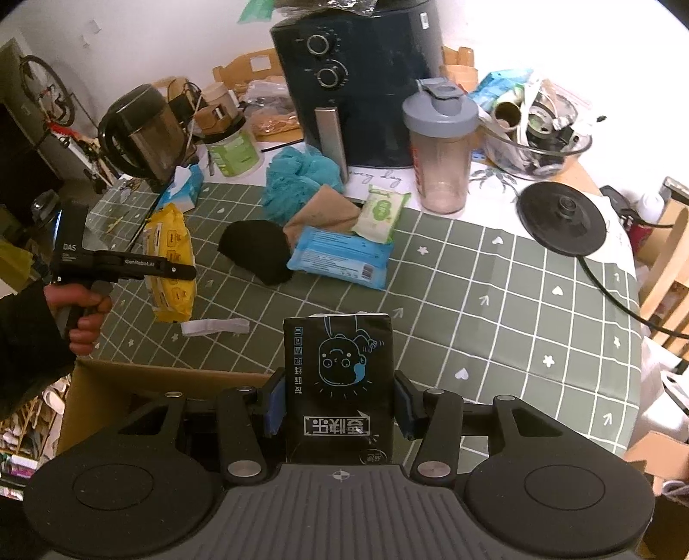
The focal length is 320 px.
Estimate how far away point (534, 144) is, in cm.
35.4
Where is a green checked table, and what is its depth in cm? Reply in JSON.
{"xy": [495, 301], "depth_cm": 34.6}
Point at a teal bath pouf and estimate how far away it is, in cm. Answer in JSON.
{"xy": [301, 176], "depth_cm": 40.5}
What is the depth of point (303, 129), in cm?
49.7
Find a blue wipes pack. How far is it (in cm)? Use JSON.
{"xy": [339, 258], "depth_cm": 40.2}
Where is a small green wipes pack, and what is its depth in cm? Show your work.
Pixel: (381, 211)
Edges: (362, 207), (396, 221)
Span in the image = sqrt((396 - 362)^2 + (221 - 207)^2) = 37 px
True span ≈ 5.1 cm
Depth = focal length * true span / span in the image = 320 * 5.1 / 37 = 44.1 cm
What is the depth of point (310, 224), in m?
0.427
